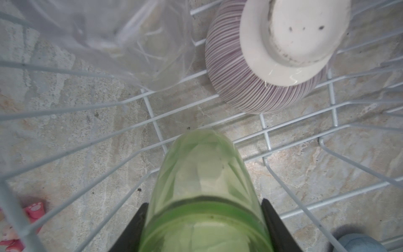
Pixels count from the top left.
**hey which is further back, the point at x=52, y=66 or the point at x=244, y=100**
the point at x=52, y=66

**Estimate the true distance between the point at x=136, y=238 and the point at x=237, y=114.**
5.8 inches

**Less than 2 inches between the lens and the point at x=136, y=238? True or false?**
false

